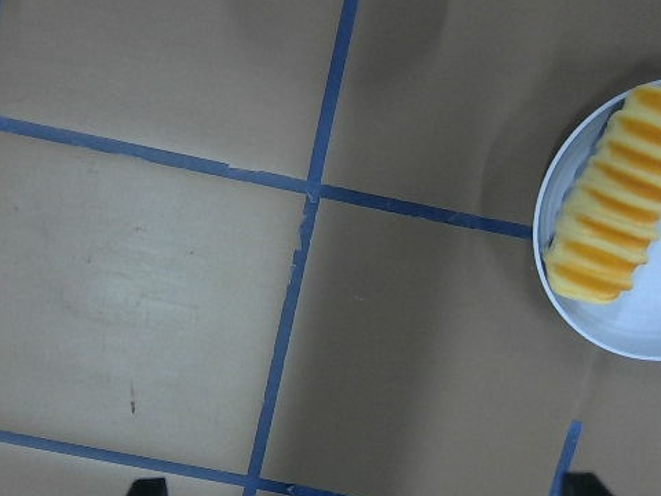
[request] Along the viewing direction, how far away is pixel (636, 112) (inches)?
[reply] Pixel (636, 112) sits about 16 inches away.
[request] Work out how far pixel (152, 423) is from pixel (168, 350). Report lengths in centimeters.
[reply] Somewhere around 6 centimeters.
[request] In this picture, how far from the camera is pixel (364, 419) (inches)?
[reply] Pixel (364, 419) sits about 19 inches away.
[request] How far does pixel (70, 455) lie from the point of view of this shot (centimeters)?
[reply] About 49 centimeters from the camera.
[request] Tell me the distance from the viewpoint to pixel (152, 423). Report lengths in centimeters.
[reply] 49 centimeters or so.
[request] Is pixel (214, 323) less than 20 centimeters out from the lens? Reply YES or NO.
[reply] NO
